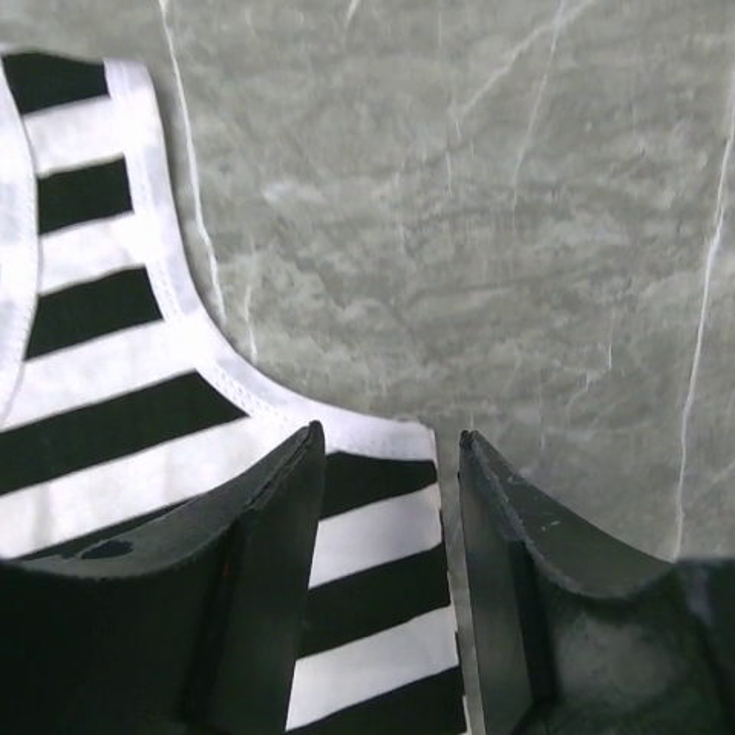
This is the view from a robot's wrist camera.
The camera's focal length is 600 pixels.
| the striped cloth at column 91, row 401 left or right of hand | left |
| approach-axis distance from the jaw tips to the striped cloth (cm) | 3.1 |
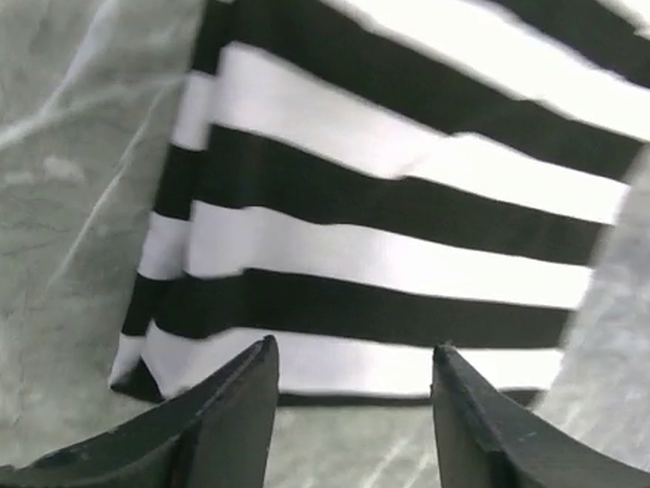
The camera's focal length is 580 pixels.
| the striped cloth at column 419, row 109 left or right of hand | right |
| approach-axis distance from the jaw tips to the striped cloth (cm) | 6.7 |
